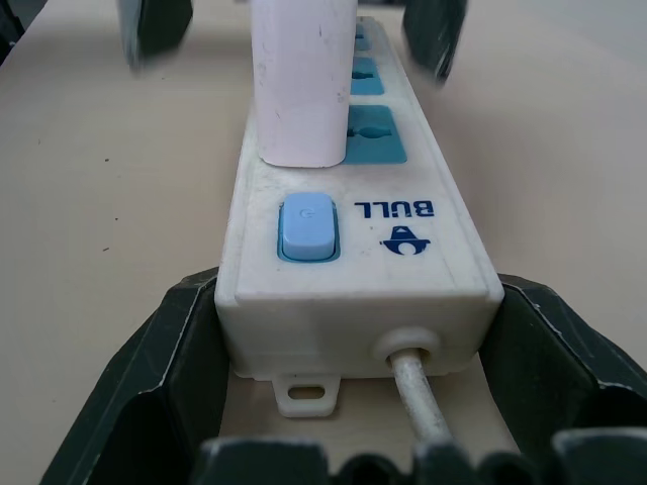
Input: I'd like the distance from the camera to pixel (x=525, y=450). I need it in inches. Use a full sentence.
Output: The z-distance from the camera to pixel (x=525, y=450) is 2.8 inches.
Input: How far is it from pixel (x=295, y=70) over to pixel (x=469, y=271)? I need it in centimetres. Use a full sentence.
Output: As the crow flies, pixel (x=295, y=70) to pixel (x=469, y=271) is 5.3 centimetres.
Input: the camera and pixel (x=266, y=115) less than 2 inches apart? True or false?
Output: false
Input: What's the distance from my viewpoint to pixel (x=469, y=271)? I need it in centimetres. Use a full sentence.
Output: Looking through the camera, pixel (x=469, y=271) is about 7.7 centimetres away.
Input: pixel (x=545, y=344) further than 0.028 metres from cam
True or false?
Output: true
